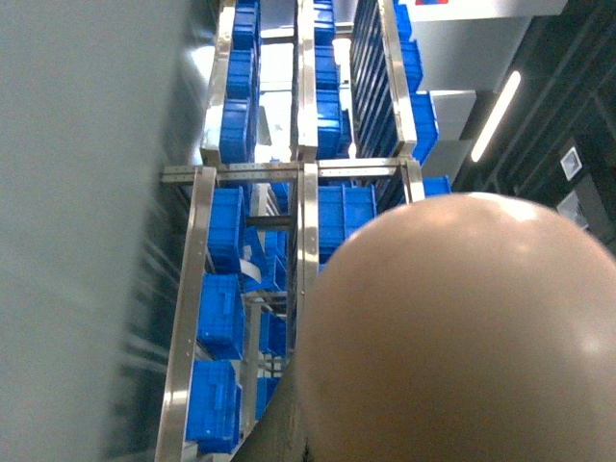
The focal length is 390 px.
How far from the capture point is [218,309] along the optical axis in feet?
5.98

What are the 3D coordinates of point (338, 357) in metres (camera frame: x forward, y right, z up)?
(0.073, 0.004, -0.022)

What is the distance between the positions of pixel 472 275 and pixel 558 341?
16 mm

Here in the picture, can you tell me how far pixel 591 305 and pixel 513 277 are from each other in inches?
0.51

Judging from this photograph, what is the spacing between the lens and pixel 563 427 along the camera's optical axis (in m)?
0.06

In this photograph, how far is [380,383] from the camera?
6.7cm

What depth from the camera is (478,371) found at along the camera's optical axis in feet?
0.20

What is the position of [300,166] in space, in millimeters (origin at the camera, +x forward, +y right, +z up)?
(2140, -79, 411)

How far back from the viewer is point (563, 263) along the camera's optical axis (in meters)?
0.07

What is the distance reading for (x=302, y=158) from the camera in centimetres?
213.9

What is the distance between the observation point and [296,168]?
2.16 metres

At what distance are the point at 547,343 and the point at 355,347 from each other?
0.103 ft

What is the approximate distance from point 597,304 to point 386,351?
0.119 feet

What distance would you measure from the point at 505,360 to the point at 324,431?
1.37 inches

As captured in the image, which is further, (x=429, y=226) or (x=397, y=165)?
(x=397, y=165)

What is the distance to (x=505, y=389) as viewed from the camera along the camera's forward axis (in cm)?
6.1

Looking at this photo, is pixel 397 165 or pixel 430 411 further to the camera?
pixel 397 165

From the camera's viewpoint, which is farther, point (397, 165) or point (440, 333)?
point (397, 165)

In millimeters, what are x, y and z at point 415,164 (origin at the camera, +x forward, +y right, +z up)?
(1975, 508, 391)

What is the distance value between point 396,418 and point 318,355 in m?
0.02

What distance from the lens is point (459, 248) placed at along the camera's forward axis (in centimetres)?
7.1
